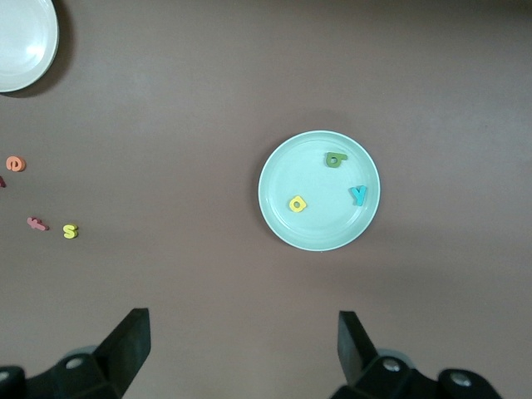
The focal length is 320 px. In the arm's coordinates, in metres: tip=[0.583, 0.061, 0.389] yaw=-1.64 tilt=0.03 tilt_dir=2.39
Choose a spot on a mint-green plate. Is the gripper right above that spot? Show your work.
Mint-green plate: at (331, 220)
Where the gripper would land: (263, 205)
Gap right in the picture: about 0.114 m
Gap up in the picture: about -0.030 m
Picture right, in the arm's axes = (cos(yaw), sin(yaw)) = (cos(-1.64), sin(-1.64)) = (-0.069, -0.998)
Picture up, in the arm's axes = (-sin(yaw), cos(yaw)) = (0.998, -0.069)
Move = gap right * picture right + gap up * picture up = 0.114 * (-0.069, -0.998) + (-0.030) * (0.998, -0.069) = (-0.038, -0.112) m
New position = tip + move = (0.583, 0.061) + (-0.038, -0.112) = (0.545, -0.051) m
Length of the move = sqrt((-0.038)^2 + (-0.112)^2) = 0.118 m
Lined up (within 0.02 m)? 0.118 >= 0.02, so no
